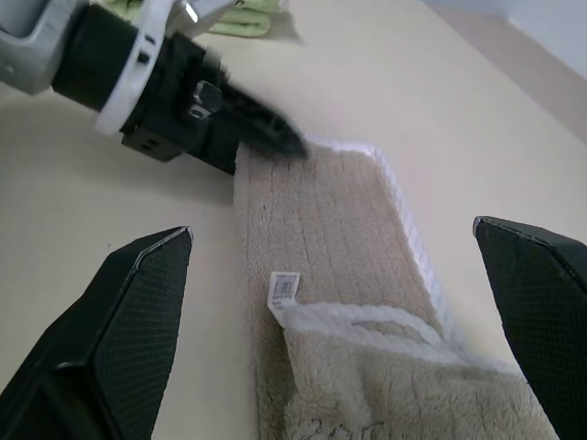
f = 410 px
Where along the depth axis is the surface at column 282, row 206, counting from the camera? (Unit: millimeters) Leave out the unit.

240

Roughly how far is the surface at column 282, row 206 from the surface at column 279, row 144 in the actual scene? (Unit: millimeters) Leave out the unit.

36

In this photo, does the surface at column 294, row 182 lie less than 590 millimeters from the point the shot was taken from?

yes

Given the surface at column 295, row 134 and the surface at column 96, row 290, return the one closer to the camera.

surface at column 96, row 290

